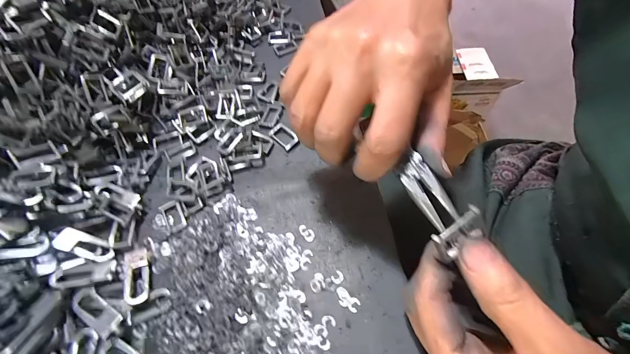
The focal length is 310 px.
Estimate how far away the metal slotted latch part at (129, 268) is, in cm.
21.1
